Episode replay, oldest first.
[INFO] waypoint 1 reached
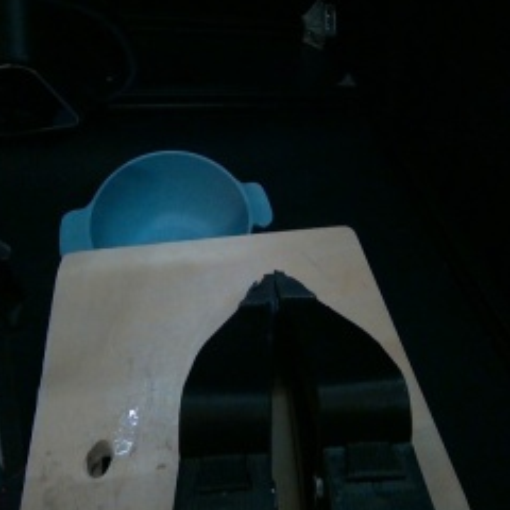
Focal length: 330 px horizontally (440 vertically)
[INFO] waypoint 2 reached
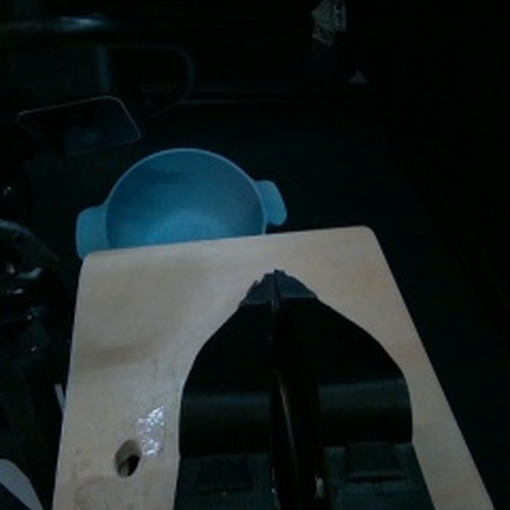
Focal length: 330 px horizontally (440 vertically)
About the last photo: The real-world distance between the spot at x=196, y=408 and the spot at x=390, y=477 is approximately 4.2 centimeters.
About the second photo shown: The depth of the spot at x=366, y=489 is 6.6 centimeters.
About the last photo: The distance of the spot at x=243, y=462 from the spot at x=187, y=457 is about 1.2 centimeters.
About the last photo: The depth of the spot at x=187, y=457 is 7.1 centimeters.
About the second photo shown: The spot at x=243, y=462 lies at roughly 7.1 centimeters from the camera.
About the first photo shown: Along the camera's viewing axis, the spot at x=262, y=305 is 11.0 centimeters out.
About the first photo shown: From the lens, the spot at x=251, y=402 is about 7.2 centimeters away.
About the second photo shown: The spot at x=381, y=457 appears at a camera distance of 7.0 centimeters.
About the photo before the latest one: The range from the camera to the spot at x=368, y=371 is 7.7 centimeters.
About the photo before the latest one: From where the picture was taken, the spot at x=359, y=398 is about 7.2 centimeters away.
